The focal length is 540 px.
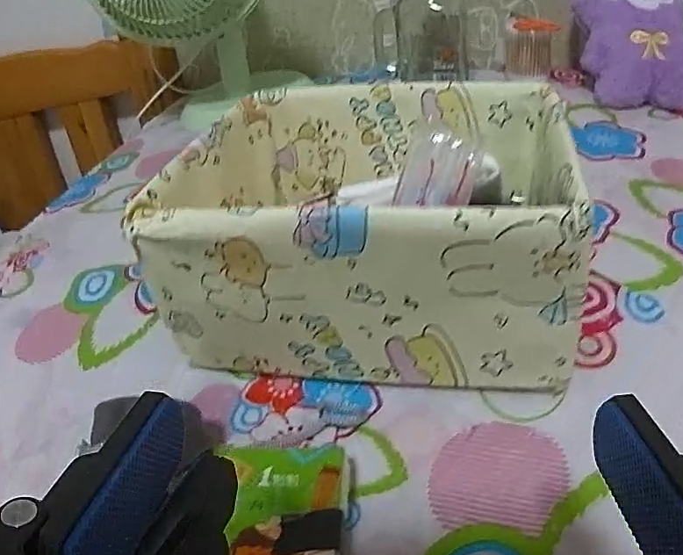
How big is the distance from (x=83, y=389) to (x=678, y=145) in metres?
0.510

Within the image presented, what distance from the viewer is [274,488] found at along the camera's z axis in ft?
0.632

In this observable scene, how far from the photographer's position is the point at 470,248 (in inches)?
7.51

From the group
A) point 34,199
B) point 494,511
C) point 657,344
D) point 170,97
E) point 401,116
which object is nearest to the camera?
point 494,511

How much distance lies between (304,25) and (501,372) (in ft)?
1.946

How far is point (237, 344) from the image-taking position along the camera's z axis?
252 millimetres

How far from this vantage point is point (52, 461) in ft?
0.787

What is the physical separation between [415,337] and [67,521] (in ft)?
0.560

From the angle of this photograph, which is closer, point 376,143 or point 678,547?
point 678,547

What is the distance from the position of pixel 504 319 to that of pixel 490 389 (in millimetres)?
49

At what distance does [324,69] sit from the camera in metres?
0.701

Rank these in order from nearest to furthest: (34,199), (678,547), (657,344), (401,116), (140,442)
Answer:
(678,547), (140,442), (657,344), (401,116), (34,199)

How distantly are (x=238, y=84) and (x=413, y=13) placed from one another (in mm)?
225

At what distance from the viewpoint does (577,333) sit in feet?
0.678

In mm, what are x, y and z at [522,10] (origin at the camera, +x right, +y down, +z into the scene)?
(224, -336, 595)

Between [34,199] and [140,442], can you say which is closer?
[140,442]

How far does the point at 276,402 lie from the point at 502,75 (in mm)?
530

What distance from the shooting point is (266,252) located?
210 millimetres

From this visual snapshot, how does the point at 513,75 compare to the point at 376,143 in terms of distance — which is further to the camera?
the point at 513,75

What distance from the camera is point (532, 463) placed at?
0.675 ft

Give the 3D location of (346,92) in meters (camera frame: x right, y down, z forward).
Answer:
(0.002, -0.113, 0.319)

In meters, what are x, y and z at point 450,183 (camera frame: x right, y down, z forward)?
(0.048, -0.041, 0.235)

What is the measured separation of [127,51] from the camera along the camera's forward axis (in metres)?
0.687
